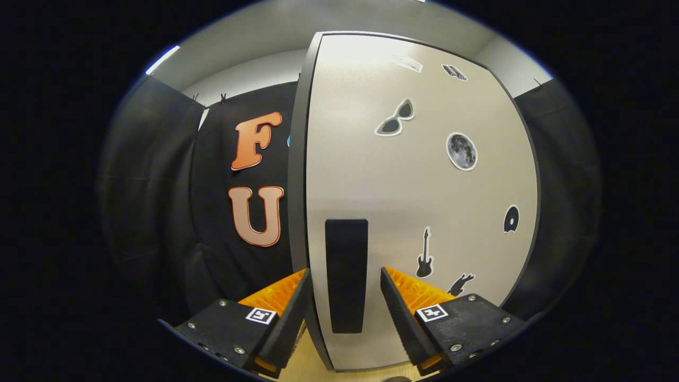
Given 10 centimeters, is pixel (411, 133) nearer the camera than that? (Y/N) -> N
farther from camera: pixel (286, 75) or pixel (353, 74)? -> pixel (286, 75)
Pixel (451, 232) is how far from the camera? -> approx. 14.8 centimeters
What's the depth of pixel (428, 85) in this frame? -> approx. 14.9 centimeters
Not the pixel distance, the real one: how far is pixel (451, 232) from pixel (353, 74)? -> approx. 22.4 centimeters
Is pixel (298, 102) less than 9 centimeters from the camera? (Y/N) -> N
